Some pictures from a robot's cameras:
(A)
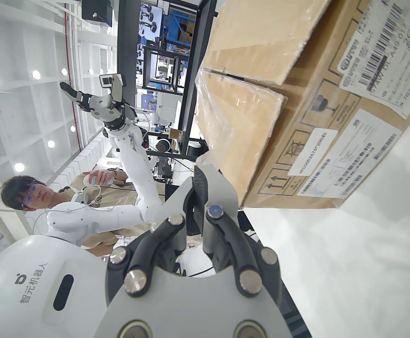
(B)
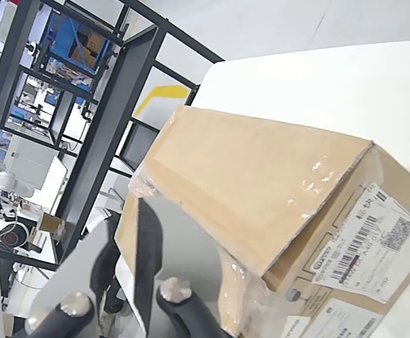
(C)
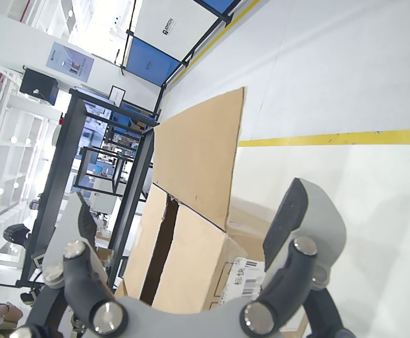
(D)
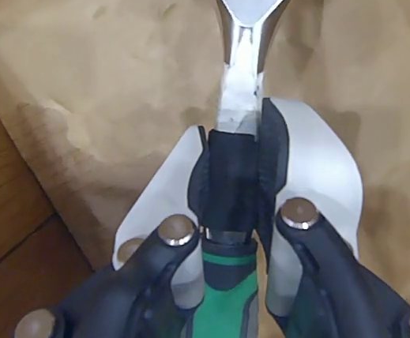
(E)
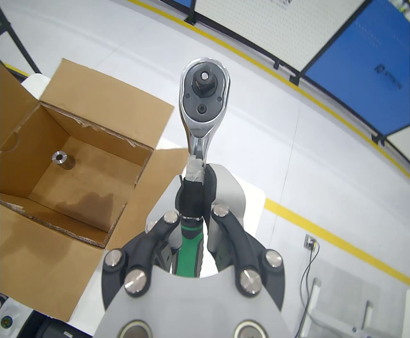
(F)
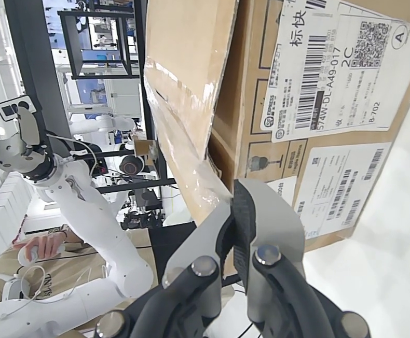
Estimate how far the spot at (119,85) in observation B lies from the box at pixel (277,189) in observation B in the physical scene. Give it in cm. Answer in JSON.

{"result_cm": 88.1}

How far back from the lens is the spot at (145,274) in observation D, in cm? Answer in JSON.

{"result_cm": 8.2}

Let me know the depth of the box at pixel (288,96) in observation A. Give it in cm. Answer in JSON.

{"result_cm": 11.8}

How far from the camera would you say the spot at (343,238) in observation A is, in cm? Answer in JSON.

{"result_cm": 20.7}

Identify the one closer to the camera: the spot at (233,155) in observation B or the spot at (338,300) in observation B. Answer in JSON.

{"result": "spot at (338,300) in observation B"}

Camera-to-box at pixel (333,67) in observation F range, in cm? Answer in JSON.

{"result_cm": 15.0}

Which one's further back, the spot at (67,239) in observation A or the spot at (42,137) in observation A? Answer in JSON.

{"result": "spot at (42,137) in observation A"}

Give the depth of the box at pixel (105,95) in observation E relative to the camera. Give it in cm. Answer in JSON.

{"result_cm": 35.4}

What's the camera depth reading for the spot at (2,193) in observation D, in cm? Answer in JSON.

{"result_cm": 19.7}

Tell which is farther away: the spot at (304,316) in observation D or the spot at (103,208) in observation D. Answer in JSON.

{"result": "spot at (103,208) in observation D"}

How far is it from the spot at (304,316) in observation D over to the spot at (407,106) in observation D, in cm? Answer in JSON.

{"result_cm": 13.9}

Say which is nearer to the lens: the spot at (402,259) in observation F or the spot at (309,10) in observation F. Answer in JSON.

{"result": "spot at (309,10) in observation F"}

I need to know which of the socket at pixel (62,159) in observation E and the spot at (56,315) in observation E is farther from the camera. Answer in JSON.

{"result": "socket at pixel (62,159) in observation E"}

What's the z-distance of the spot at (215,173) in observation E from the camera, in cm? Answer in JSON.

{"result_cm": 10.5}

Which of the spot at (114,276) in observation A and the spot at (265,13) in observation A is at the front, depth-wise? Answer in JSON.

{"result": "spot at (114,276) in observation A"}

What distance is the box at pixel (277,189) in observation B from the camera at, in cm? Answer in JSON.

{"result_cm": 27.1}

